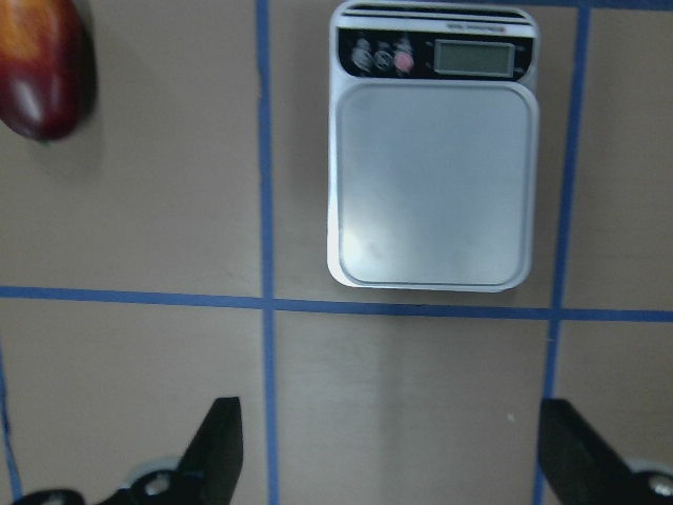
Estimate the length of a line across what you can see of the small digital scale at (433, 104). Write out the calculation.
Actual span ≈ 14.9 cm
Edge pixels: (330, 144), (537, 147)
Span in the image = √((537 − 330)² + (147 − 144)²) = 207 px
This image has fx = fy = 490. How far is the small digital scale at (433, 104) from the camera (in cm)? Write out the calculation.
Depth = focal length × actual span / span in the image = 490 × 14.9 / 207 = 35.3 cm
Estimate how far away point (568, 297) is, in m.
0.42
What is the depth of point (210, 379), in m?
0.43
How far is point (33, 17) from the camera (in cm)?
32.6
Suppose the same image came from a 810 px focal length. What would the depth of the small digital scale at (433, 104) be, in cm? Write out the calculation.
Depth = focal length × actual span / span in the image = 810 × 14.9 / 207 = 58.3 cm
